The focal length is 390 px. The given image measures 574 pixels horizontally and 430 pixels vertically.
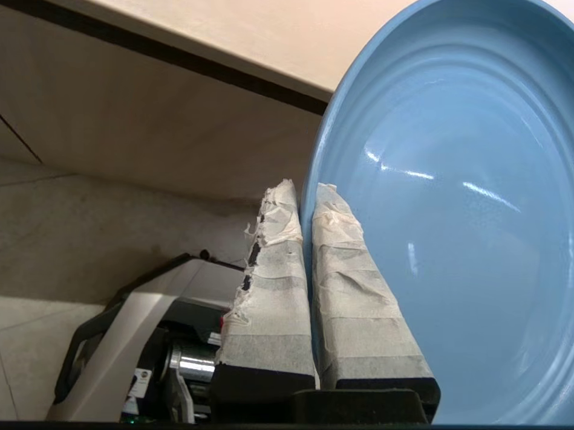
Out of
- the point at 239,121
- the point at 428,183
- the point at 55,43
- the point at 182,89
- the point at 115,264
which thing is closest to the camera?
the point at 428,183

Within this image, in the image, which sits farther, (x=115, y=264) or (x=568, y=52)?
(x=115, y=264)

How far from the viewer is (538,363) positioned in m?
0.17

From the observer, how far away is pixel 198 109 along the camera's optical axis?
29.2 centimetres

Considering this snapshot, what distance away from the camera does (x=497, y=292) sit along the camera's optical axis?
17.1cm

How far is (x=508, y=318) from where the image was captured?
17.1 cm

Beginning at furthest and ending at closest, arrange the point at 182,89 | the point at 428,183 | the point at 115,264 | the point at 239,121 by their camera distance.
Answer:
the point at 115,264, the point at 239,121, the point at 182,89, the point at 428,183

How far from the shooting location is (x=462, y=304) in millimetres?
164

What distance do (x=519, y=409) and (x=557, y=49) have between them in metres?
0.15

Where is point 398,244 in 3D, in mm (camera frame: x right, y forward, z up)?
(43, 155, -12)

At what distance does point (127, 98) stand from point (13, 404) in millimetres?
921

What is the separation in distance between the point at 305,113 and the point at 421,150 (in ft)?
0.41

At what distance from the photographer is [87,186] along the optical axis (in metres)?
0.95

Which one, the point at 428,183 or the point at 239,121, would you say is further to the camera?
the point at 239,121

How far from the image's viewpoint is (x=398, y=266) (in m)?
0.15

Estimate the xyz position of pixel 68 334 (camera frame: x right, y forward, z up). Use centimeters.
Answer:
(-52.7, 91.8, -28.9)

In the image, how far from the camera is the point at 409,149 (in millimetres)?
158

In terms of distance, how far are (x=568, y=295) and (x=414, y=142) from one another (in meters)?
0.10

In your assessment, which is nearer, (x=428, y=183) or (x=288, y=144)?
(x=428, y=183)

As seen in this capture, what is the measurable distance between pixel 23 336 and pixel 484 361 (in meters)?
1.02

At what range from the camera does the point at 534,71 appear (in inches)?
6.71

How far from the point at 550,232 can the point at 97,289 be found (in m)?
0.99

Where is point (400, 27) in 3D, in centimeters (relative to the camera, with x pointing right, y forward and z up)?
(3.9, 13.6, 6.4)
